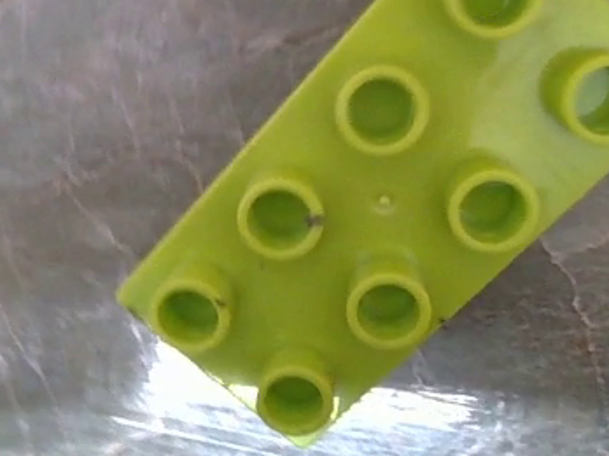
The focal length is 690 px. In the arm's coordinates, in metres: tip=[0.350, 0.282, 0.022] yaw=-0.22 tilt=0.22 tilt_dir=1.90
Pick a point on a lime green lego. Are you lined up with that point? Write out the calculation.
Lime green lego: pixel (492, 84)
Spot straight below the gripper: (299, 427)
Error right in the image ≈ 0.022 m
Error up in the image ≈ 0.049 m
Image right, in the arm's axes = (cos(yaw), sin(yaw)) = (cos(-0.22), sin(-0.22)) = (0.976, -0.218)
Image up, in the arm's axes = (-sin(yaw), cos(yaw)) = (0.218, 0.976)
Move = error right × image right + error up × image up = 0.022 × (0.976, -0.218) + 0.049 × (0.218, 0.976) = (0.032, 0.043) m
Goal = tip + move = (0.350, 0.282) + (0.032, 0.043) = (0.382, 0.325) m
Length of the move = √(0.032² + 0.043²) = 0.054 m
Lined up (within 0.02 m)? 0.054 ≥ 0.02, so no
